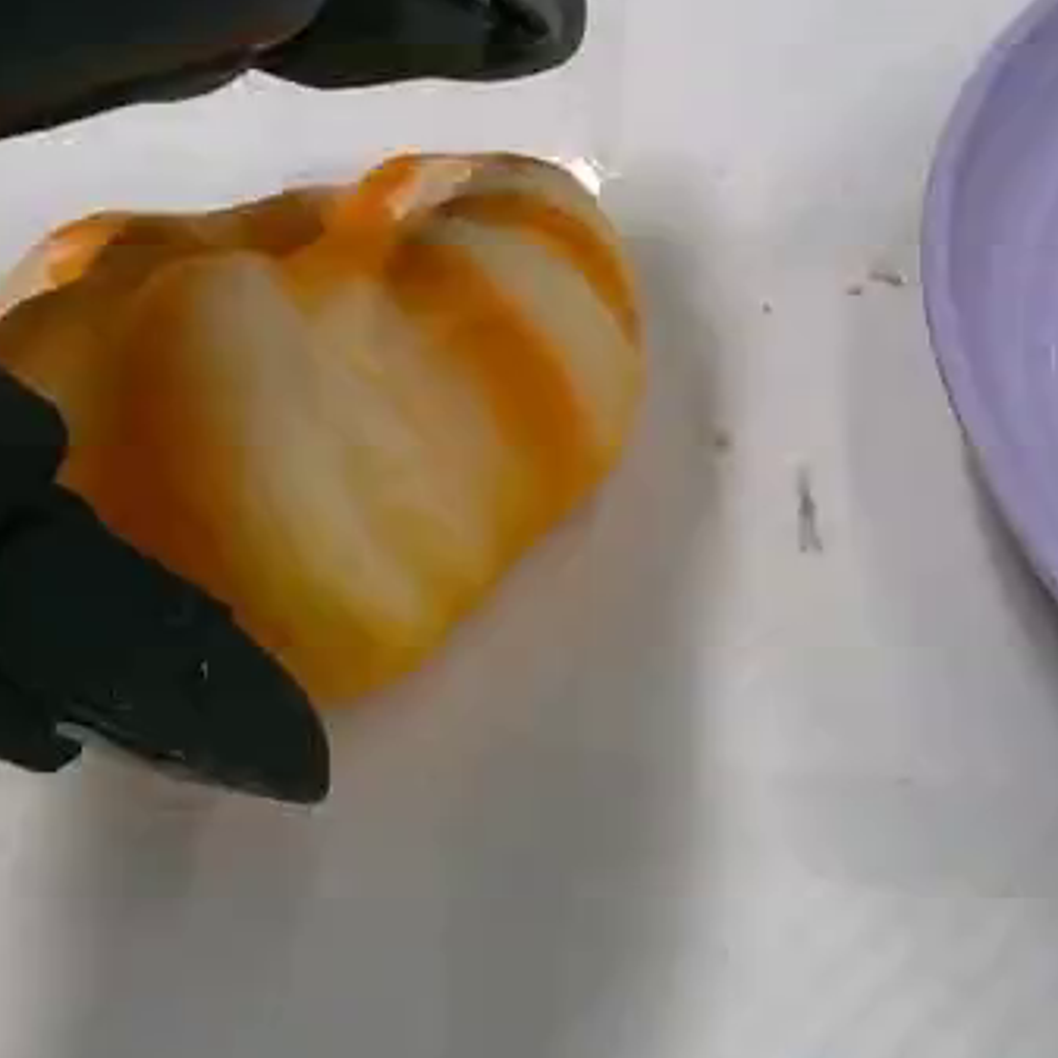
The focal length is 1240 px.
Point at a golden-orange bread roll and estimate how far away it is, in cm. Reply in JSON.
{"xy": [337, 400], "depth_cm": 14.7}
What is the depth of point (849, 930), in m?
0.13
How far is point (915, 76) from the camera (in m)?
0.22
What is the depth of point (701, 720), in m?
0.15
